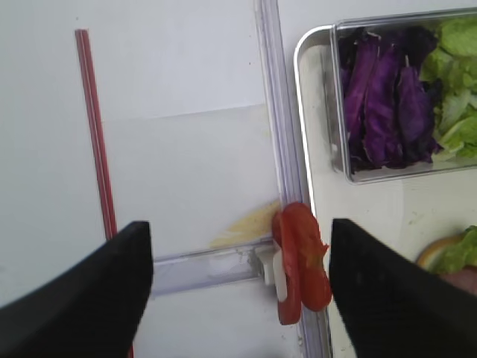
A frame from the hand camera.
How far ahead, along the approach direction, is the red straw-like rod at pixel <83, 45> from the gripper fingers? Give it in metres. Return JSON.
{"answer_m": 0.239}
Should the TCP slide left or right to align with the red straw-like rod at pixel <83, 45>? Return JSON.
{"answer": "left"}
